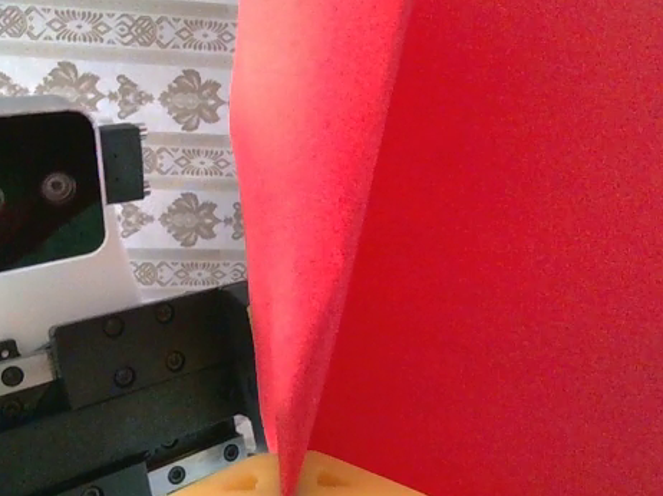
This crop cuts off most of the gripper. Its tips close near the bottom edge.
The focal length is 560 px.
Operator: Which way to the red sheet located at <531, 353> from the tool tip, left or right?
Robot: Right.
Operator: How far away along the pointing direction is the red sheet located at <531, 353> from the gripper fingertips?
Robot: 2.3in.
